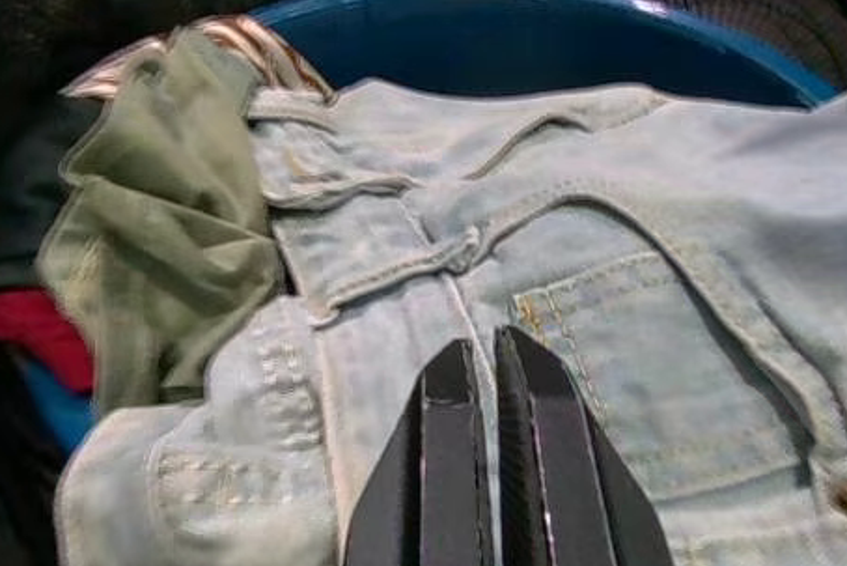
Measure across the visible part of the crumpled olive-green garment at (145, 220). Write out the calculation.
Physical size ≈ 6.9 cm
Edge pixels: (46, 233), (265, 206)
Size in pixels = sqrt((265 - 46)^2 + (233 - 206)^2) = 221 px
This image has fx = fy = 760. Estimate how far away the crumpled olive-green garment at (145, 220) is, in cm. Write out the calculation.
Distance = focal length * physical size / size in pixels = 760 * 6.9 / 221 = 23.7 cm
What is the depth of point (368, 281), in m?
0.228
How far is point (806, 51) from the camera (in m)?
0.635
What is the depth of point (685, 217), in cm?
20.2
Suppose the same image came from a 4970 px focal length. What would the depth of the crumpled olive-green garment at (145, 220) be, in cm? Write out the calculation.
Distance = focal length * physical size / size in pixels = 4970 * 6.9 / 221 = 155.2 cm
